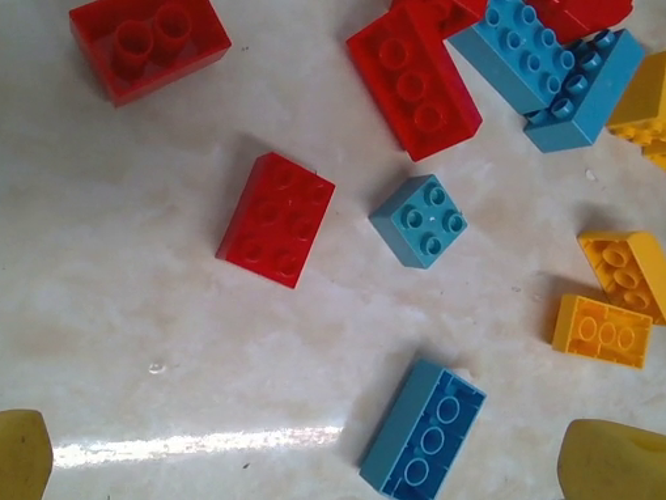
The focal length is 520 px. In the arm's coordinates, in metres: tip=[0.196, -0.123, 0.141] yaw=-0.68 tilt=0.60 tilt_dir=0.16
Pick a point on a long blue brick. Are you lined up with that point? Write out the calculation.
Long blue brick: at (423, 435)
Spot straight below the gripper: (172, 329)
Gap right in the picture ~ 0.110 m
Gap up in the picture ~ -0.053 m
Picture right, in the arm's axes = (cos(yaw), sin(yaw)) = (cos(-0.68), sin(-0.68)) = (0.778, -0.629)
Picture up, in the arm's axes = (-sin(yaw), cos(yaw)) = (0.629, 0.778)
Move = gap right * picture right + gap up * picture up = 0.110 * (0.778, -0.629) + (-0.053) * (0.629, 0.778) = (0.052, -0.110) m
Target = tip + move = (0.196, -0.123) + (0.052, -0.110) = (0.248, -0.233) m
Distance to move = sqrt(0.052**2 + (-0.110)**2) = 0.122 m
Lined up (within 0.02 m)? 0.122 >= 0.02, so no
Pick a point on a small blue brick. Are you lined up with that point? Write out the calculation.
Small blue brick: at (419, 219)
Spot straight below the gripper: (172, 329)
Gap right in the picture ~ 0.105 m
Gap up in the picture ~ 0.047 m
Picture right, in the arm's axes = (cos(yaw), sin(yaw)) = (cos(-0.68), sin(-0.68)) = (0.778, -0.629)
Picture up, in the arm's axes = (-sin(yaw), cos(yaw)) = (0.629, 0.778)
Move = gap right * picture right + gap up * picture up = 0.105 * (0.778, -0.629) + 0.047 * (0.629, 0.778) = (0.111, -0.029) m
Target = tip + move = (0.196, -0.123) + (0.111, -0.029) = (0.307, -0.152) m
Distance to move = sqrt(0.111**2 + (-0.029)**2) = 0.115 m
Lined up (within 0.02 m)? 0.115 >= 0.02, so no
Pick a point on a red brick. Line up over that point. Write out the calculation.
Red brick: at (276, 219)
Spot straight below the gripper: (172, 329)
Gap right in the picture ~ 0.037 m
Gap up in the picture ~ 0.045 m
Picture right, in the arm's axes = (cos(yaw), sin(yaw)) = (cos(-0.68), sin(-0.68)) = (0.778, -0.629)
Picture up, in the arm's axes = (-sin(yaw), cos(yaw)) = (0.629, 0.778)
Move = gap right * picture right + gap up * picture up = 0.037 * (0.778, -0.629) + 0.045 * (0.629, 0.778) = (0.057, 0.012) m
Target = tip + move = (0.196, -0.123) + (0.057, 0.012) = (0.253, -0.111) m
Distance to move = sqrt(0.057**2 + 0.012**2) = 0.058 m
Lined up before moving (within 0.02 m)? 0.058 >= 0.02, so no
